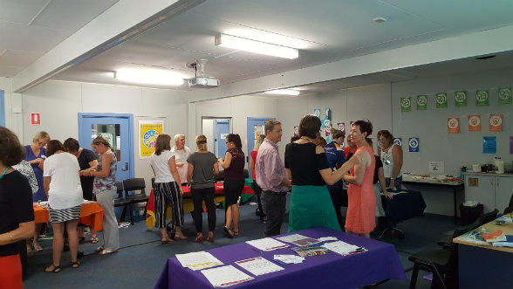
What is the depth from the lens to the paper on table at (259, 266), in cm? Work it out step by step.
Edges: (234, 262), (283, 269)
Real span across the line of sight ~ 29.3 cm
Span in the image = sqrt((283 - 234)**2 + (269 - 262)**2) = 49 px
Focal length ~ 350 px
Distance = focal length * real span / span in the image = 350 * 29.3 / 49 = 209.3 cm
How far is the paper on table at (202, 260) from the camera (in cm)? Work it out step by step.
Edges: (175, 255), (223, 264)
Real span across the line of sight ~ 30.6 cm
Span in the image = sqrt((223 - 175)**2 + (264 - 255)**2) = 49 px
Distance = focal length * real span / span in the image = 350 * 30.6 / 49 = 218.6 cm
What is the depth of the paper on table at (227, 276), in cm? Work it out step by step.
Edges: (200, 271), (253, 278)
Real span across the line of sight ~ 29.5 cm
Span in the image = sqrt((253 - 200)**2 + (278 - 271)**2) = 53 px
Distance = focal length * real span / span in the image = 350 * 29.5 / 53 = 194.8 cm
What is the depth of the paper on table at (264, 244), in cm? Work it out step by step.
Edges: (245, 242), (289, 245)
Real span across the line of sight ~ 31.0 cm
Span in the image = sqrt((289 - 245)**2 + (245 - 242)**2) = 44 px
Distance = focal length * real span / span in the image = 350 * 31.0 / 44 = 246.6 cm
